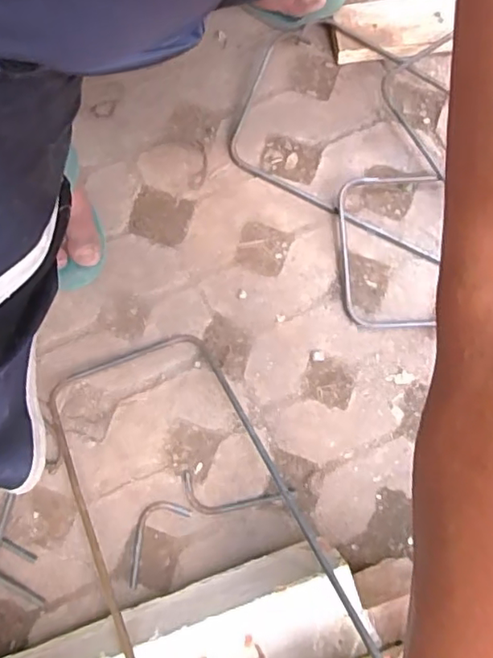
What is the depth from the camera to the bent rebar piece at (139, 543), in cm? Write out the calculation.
Edges: (188, 508), (129, 586)
True size across the view ≈ 9.1 cm
Size in pixels = √((188 - 129)² + (586 - 508)²) = 98 px
Focal length ≈ 580 px
Distance = focal length × true size / size in pixels = 580 × 9.1 / 98 = 53.9 cm
